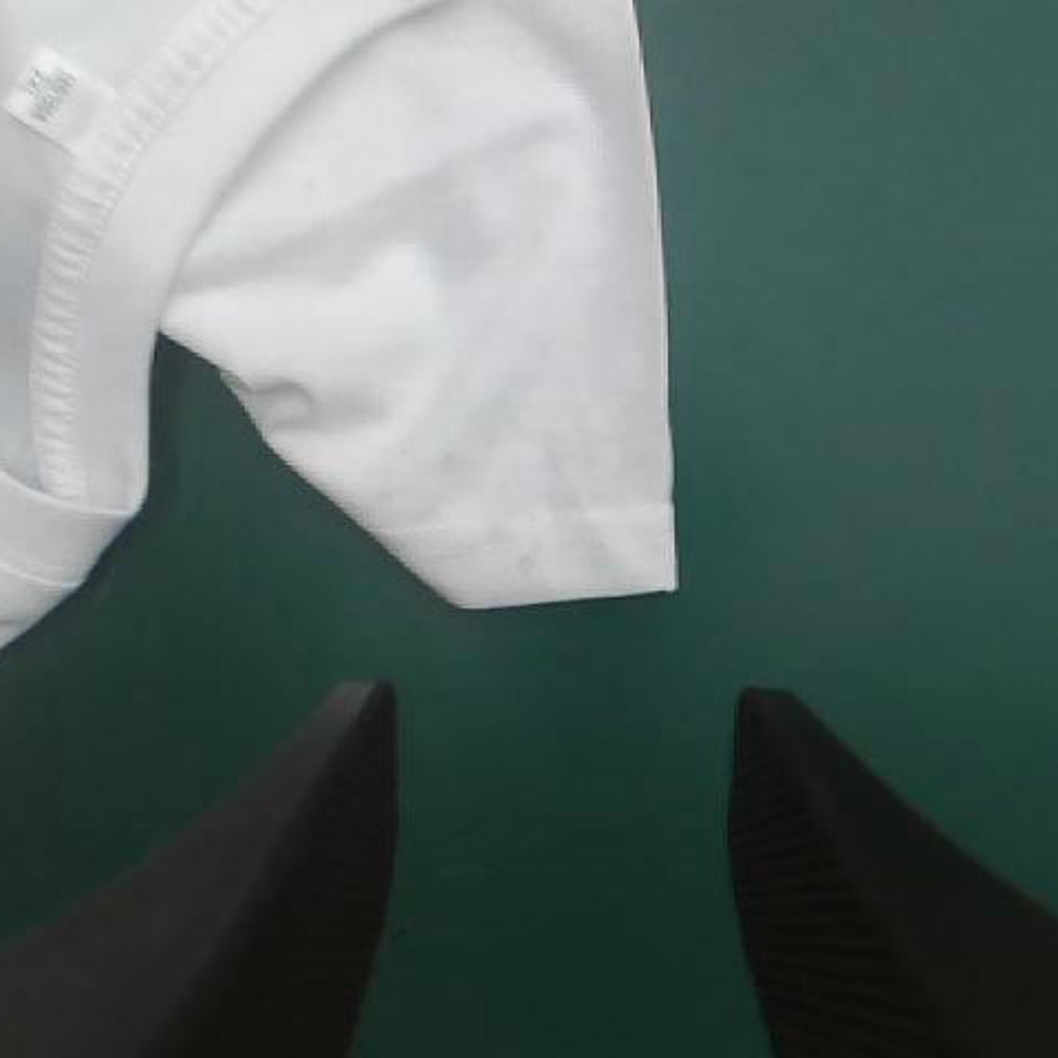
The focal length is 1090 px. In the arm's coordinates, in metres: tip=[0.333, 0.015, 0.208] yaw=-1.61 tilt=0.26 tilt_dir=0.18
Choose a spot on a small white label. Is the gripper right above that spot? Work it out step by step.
Small white label: at (45, 91)
Spot straight below the gripper: (588, 560)
Gap right in the picture: about -0.120 m
Gap up in the picture: about 0.099 m
Picture right, in the arm's axes = (cos(yaw), sin(yaw)) = (cos(-1.61), sin(-1.61)) = (-0.039, -0.999)
Picture up, in the arm's axes = (-sin(yaw), cos(yaw)) = (0.999, -0.039)
Move = gap right * picture right + gap up * picture up = -0.120 * (-0.039, -0.999) + 0.099 * (0.999, -0.039) = (0.104, 0.116) m
Target = tip + move = (0.333, 0.015) + (0.104, 0.116) = (0.437, 0.131) m
Length of the move = sqrt(0.104^2 + 0.116^2) = 0.156 m
Lined up (within 0.02 m)? 0.156 >= 0.02, so no
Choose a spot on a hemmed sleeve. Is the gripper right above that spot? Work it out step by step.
Hemmed sleeve: at (492, 331)
Spot straight below the gripper: (588, 560)
Gap right in the picture: about -0.023 m
Gap up in the picture: about 0.051 m
Picture right, in the arm's axes = (cos(yaw), sin(yaw)) = (cos(-1.61), sin(-1.61)) = (-0.039, -0.999)
Picture up, in the arm's axes = (-sin(yaw), cos(yaw)) = (0.999, -0.039)
Move = gap right * picture right + gap up * picture up = -0.023 * (-0.039, -0.999) + 0.051 * (0.999, -0.039) = (0.052, 0.021) m
Target = tip + move = (0.333, 0.015) + (0.052, 0.021) = (0.385, 0.036) m
Length of the move = sqrt(0.052^2 + 0.021^2) = 0.056 m
Lined up (within 0.02 m)? 0.056 >= 0.02, so no
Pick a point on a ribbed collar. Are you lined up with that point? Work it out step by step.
Ribbed collar: at (95, 289)
Spot straight below the gripper: (588, 560)
Gap right in the picture: about -0.110 m
Gap up in the picture: about 0.058 m
Picture right, in the arm's axes = (cos(yaw), sin(yaw)) = (cos(-1.61), sin(-1.61)) = (-0.039, -0.999)
Picture up, in the arm's axes = (-sin(yaw), cos(yaw)) = (0.999, -0.039)
Move = gap right * picture right + gap up * picture up = -0.110 * (-0.039, -0.999) + 0.058 * (0.999, -0.039) = (0.062, 0.108) m
Target = tip + move = (0.333, 0.015) + (0.062, 0.108) = (0.395, 0.123) m
Length of the move = sqrt(0.062^2 + 0.108^2) = 0.125 m
Lined up (within 0.02 m)? 0.125 >= 0.02, so no
